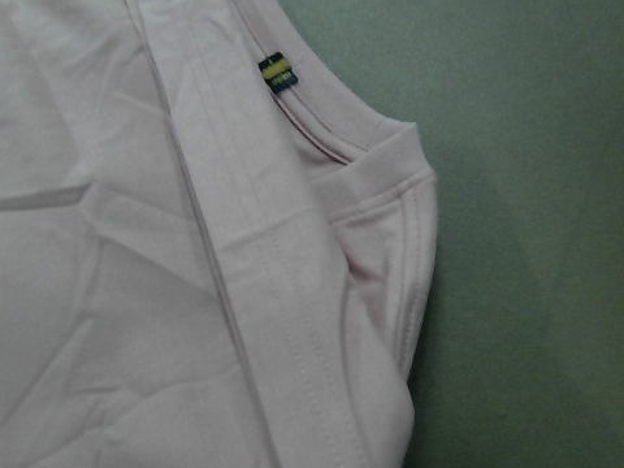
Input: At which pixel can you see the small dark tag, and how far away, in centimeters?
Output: <280, 72>, 25.5 centimetres
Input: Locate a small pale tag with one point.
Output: I'd need a view that shows the small pale tag, and this one doesn't.
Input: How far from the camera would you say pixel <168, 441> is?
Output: It's 21.0 centimetres away.
